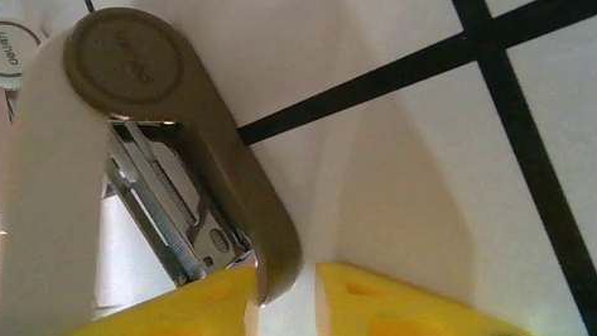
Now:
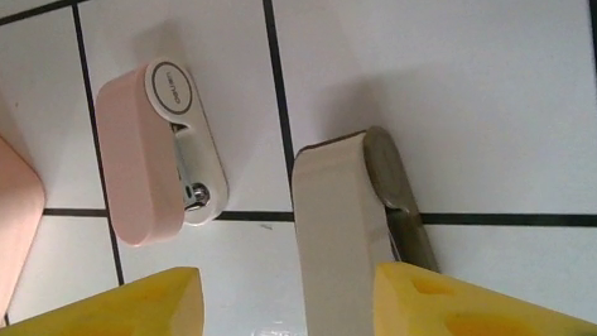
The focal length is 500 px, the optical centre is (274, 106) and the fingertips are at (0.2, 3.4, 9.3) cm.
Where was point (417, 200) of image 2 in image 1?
[231, 110]
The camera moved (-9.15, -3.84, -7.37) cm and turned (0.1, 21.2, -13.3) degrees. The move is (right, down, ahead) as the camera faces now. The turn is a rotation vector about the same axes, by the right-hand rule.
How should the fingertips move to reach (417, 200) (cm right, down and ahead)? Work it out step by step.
Same point in image 1: (231, 110)
Lens distortion: small
Without the rotation = (231, 110) rotated by (-0.1, -21.2, 13.3) degrees = (31, 77)
Disparity in x = 31 - 417 = -386 px
Pixels from centre = 31 - 274 = -243 px
Depth = (focal length · move right - pixels from centre · move ahead) / disparity = (500 · (-9.15) - (-243) · (-7.37)) / (-386) = (-4575 - 1790.91) / (-386) = -6365.91 / (-386) = 16.5 cm
Right of the camera = (x - centre x) · depth / focal length = (417 - 274) · 16.5 / 500 = 4.7 cm
Down from the camera = (y - centre y) · depth / focal length = (200 - 106) · 16.5 / 500 = 3.1 cm
From the fingertips = (right, down, depth) - fingertips = (4.7, 3.1, 16.5) - (0.2, 3.4, 9.3) = (4.5, -0.3, 7.2) cm
Would closing now pinch that exact spot? no
